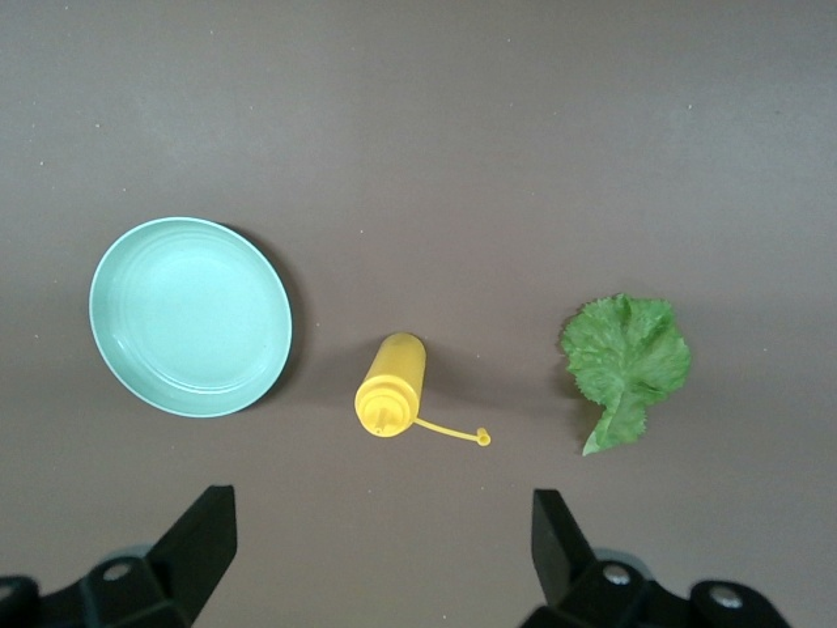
Operator: Using camera axes x right, y up, z backward, what displacement in cm would take the gripper's fingertips to the yellow squeeze bottle?
Robot: (-1.3, 0.0, -19.8)
Operator: In cm, what are the coordinates of the lettuce leaf in a camera-aligned frame (x right, y up, z backward) whose origin is the gripper's fingertip point?
Robot: (21.2, 2.1, -32.4)
